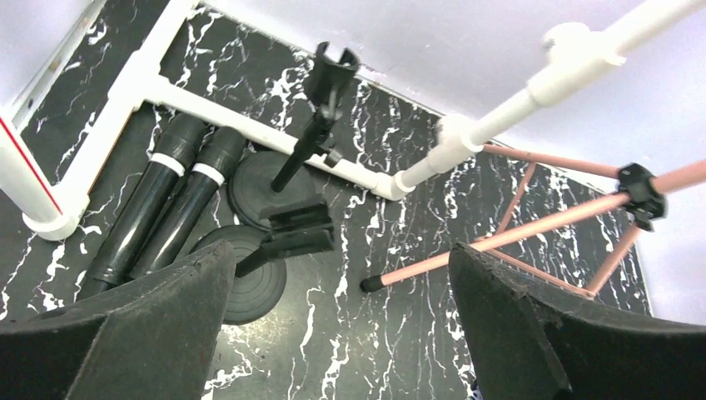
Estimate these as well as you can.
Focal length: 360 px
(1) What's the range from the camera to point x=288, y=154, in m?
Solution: 0.483 m.
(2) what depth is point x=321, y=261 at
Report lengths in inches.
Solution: Somewhere near 18.4 in.
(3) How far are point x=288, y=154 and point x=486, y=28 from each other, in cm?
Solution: My estimate is 35.9 cm.
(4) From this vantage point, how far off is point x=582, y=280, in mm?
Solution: That's 694 mm.
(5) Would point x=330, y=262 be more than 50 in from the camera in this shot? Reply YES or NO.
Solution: NO
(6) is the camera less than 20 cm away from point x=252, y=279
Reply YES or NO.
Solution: NO
